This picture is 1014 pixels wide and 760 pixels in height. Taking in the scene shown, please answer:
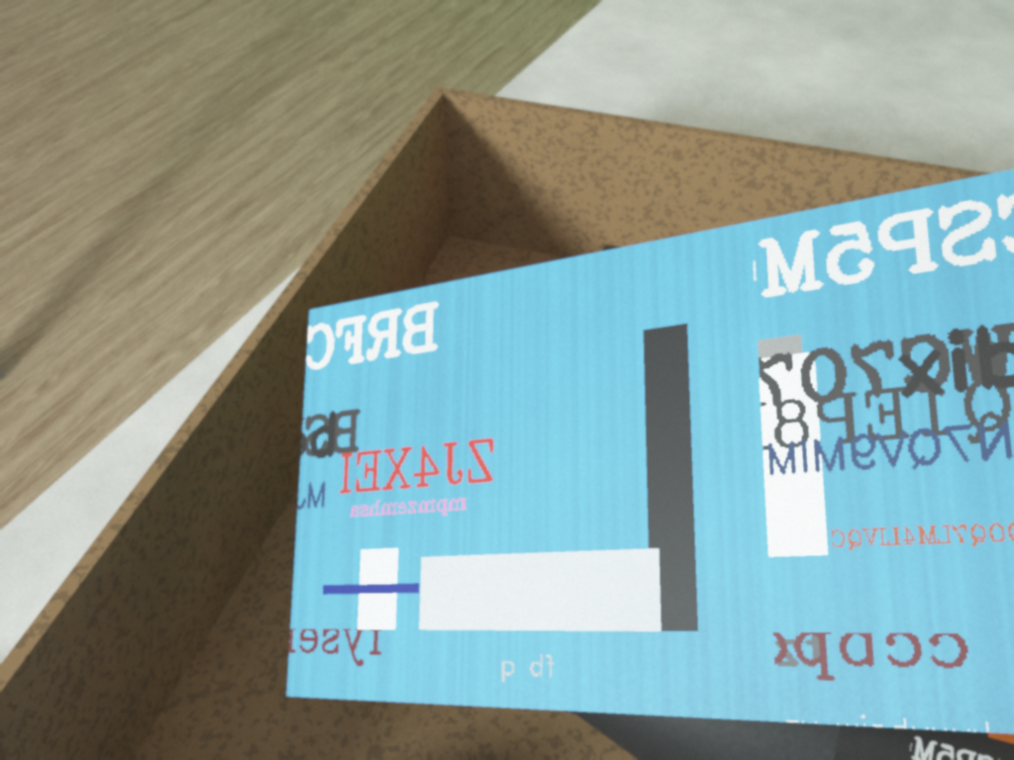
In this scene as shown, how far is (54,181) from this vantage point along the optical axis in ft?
6.788

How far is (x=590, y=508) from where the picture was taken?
0.192 meters

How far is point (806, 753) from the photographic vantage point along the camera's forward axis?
238mm

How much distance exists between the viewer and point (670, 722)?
250mm

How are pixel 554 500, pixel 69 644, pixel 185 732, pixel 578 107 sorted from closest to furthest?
pixel 554 500 < pixel 69 644 < pixel 185 732 < pixel 578 107

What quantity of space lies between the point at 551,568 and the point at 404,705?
128 millimetres

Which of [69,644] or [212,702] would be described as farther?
[212,702]

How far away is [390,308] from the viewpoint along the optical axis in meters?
0.229

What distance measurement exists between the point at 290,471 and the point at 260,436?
32 millimetres

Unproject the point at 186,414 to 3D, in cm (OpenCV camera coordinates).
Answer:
(-12.3, 1.3, 39.1)

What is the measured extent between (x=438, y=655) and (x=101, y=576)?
0.101 metres

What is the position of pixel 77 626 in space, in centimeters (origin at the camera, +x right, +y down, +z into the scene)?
(-10.5, 6.0, 24.8)

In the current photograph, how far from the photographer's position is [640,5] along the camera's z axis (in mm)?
663

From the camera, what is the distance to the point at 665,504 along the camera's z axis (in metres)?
0.185

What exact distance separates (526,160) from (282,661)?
0.230 meters

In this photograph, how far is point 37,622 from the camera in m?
0.237

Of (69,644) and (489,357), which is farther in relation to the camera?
(69,644)

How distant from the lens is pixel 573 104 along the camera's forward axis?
0.568 m

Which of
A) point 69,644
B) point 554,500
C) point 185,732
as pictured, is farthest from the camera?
point 185,732

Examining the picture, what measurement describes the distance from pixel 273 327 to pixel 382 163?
96 millimetres

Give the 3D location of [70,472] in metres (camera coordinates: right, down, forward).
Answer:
(-0.159, 0.034, 0.370)

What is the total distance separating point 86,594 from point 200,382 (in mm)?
165
